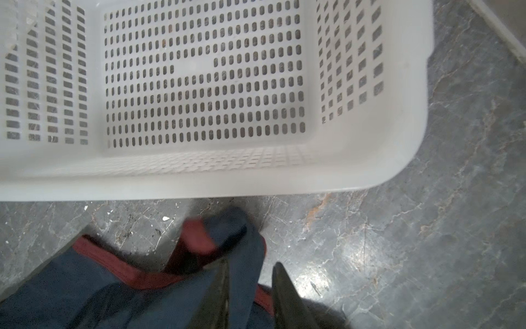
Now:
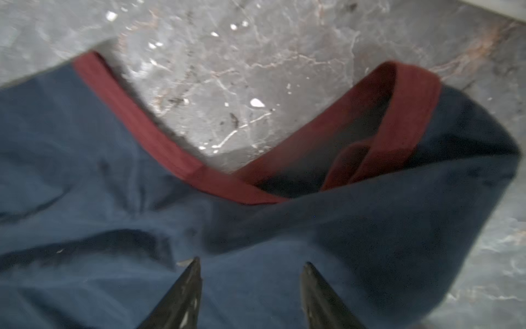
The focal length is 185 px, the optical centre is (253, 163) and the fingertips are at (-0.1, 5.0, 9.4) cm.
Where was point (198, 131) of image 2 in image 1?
[142, 245]
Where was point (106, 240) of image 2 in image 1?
out of view
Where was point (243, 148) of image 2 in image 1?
[167, 244]
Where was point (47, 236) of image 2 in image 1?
out of view
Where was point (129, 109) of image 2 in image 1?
[105, 256]
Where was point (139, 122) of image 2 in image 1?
[111, 261]
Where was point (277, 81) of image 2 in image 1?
[170, 204]
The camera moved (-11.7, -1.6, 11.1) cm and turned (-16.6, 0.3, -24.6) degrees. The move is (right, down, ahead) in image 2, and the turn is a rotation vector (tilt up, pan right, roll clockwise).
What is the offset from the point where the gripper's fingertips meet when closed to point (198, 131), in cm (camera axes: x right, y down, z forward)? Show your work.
Same point in image 1: (142, 245)
Lens distortion: small
Without the rotation = (142, 245) rotated by (16.6, -0.3, 24.6) degrees = (134, 138)
Parallax in x = 134 − 198 = -64 px
Pixels from centre = 134 − 253 = -119 px
Depth = (focal length × move right − pixels from centre × move ahead) / parallax = (185 × (-11.7) − (-119) × 11.1) / (-64) = (-2164.5 − (-1320.9)) / (-64) = -843.6 / (-64) = 13.2 cm
Right of the camera = (x − centre x) × depth / focal length = (198 − 253) × 13.2 / 185 = -3.9 cm
Down from the camera = (y − centre y) × depth / focal length = (131 − 163) × 13.2 / 185 = -2.3 cm
From the fingertips = (right, down, depth) − fingertips = (-3.9, -2.3, 13.2) − (-0.1, 5.0, 9.4) = (-3.8, -7.3, 3.8) cm
Between the fingers? no
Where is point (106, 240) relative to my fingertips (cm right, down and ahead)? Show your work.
Same point in image 1: out of view, so can't triangulate
Estimated depth ≈ 15.0 cm
Right of the camera ≈ -12.0 cm
Down from the camera ≈ 5.8 cm
From the fingertips = (right, down, depth) − fingertips = (-12.0, 5.8, 15.0) − (-0.1, 5.0, 9.4) = (-11.9, 0.8, 5.6) cm
Between the fingers? no
